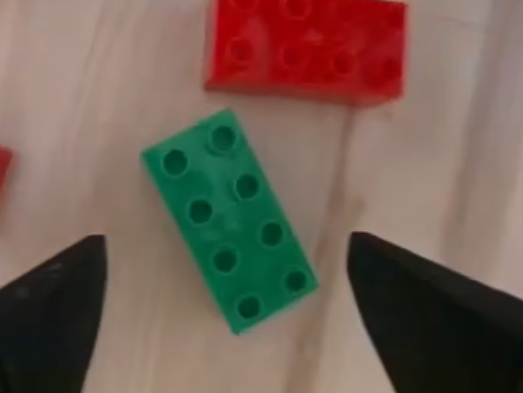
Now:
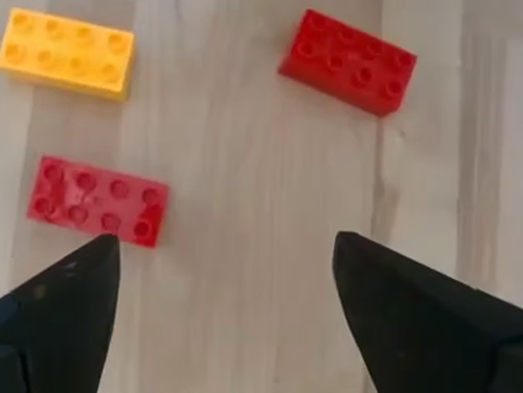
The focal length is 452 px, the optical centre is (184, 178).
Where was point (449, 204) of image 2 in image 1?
[434, 228]
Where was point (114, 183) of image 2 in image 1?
out of view
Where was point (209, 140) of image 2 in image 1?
[88, 82]
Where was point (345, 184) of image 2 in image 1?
[290, 180]
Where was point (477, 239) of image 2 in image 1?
hidden
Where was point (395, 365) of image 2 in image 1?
on the gripper
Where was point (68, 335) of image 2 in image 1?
on the gripper
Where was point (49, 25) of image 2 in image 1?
out of view
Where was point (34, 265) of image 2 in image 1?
out of view
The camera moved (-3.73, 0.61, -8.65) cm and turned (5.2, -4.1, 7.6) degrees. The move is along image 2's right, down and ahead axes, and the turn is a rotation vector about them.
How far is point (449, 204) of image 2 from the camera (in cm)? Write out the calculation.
In image 1: (434, 228)
Lens distortion: small
Without the rotation = (434, 228) rotated by (-5.2, 4.1, -7.6) degrees = (489, 235)
Disparity in x = 489 - 449 = 40 px
Pixels from centre = 489 - 184 = 305 px
Depth = (focal length · move right - pixels from centre · move ahead) / disparity = (452 · (-3.73) - 305 · (-8.65)) / 40 = (-1685.96 - (-2638.25)) / 40 = 952.29 / 40 = 23.8 cm
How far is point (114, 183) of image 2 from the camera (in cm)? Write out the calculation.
In image 1: out of view, so can't triangulate
Depth ≈ 21.9 cm
